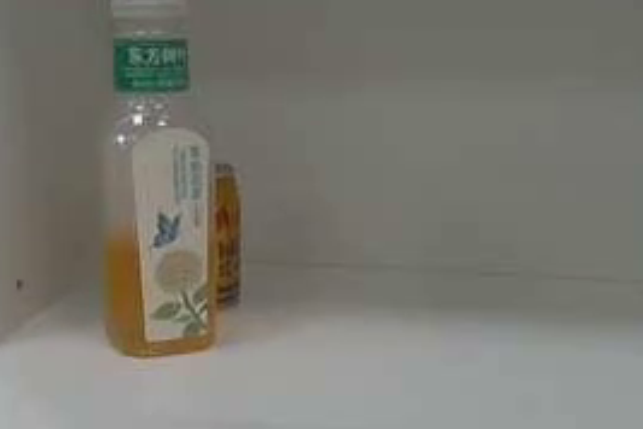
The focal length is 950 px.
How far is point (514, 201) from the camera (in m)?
0.702
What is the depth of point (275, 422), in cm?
46.1
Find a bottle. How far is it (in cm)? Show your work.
Pixel: (160, 227)
Edges: (104, 169), (210, 167)
Apparent size = sqrt((210 - 104)^2 + (169 - 167)^2) = 106 px
Real size: about 5.8 cm
Distance from the camera = focal length * real size / apparent size = 950 * 5.8 / 106 = 52.0 cm
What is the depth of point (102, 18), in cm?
69.7
